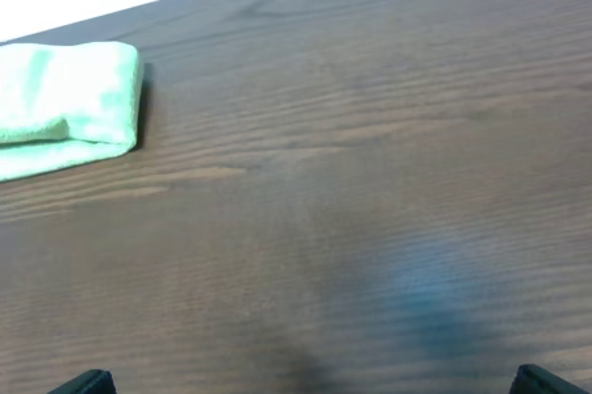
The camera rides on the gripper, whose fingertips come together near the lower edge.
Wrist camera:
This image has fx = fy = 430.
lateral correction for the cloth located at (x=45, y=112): Left
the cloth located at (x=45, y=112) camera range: 34.4 cm
